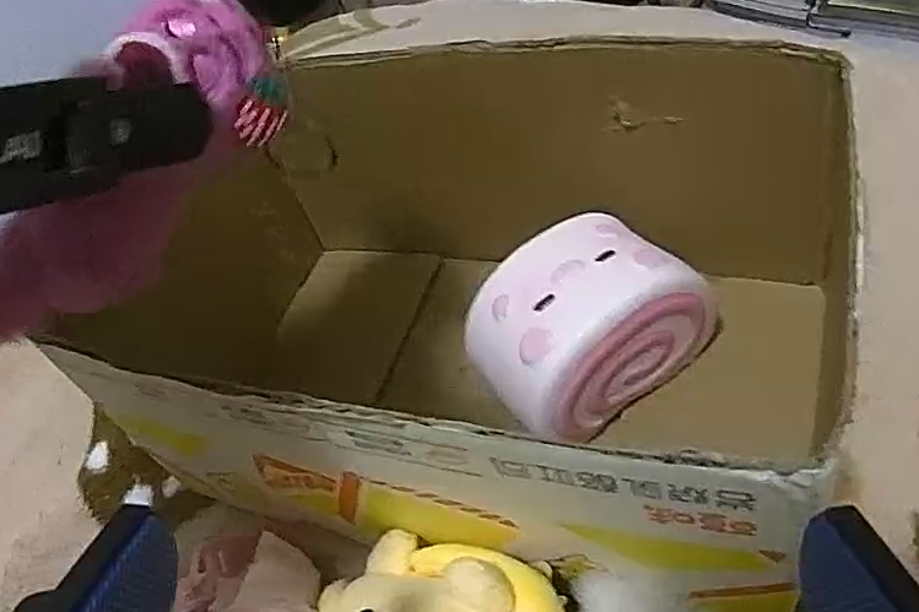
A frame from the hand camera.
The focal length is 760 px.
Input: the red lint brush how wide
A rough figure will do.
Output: No red lint brush in view, so I can't say.
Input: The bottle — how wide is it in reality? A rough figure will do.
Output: No bottle in view, so I can't say.
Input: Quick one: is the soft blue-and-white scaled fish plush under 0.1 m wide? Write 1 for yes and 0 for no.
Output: This photo doesn't show any soft blue-and-white scaled fish plush.
Input: Would a 0.1 m slot accommodate the pink roll-shaped plush widthwise? Write 1 for yes and 0 for no.
Output: 1
